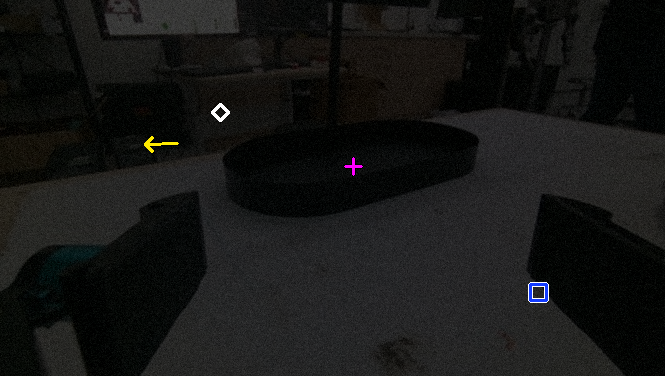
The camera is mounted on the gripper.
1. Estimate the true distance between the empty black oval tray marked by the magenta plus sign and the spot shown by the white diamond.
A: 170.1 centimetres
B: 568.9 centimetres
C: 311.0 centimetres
A
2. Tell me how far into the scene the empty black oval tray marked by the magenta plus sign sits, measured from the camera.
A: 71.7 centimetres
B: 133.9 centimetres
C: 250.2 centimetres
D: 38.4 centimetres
D
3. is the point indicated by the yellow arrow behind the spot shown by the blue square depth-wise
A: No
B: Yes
B
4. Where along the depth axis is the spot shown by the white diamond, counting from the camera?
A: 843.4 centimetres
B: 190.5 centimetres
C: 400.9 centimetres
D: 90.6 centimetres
B
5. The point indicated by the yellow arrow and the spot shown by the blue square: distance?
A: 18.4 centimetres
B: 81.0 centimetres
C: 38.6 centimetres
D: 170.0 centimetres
D
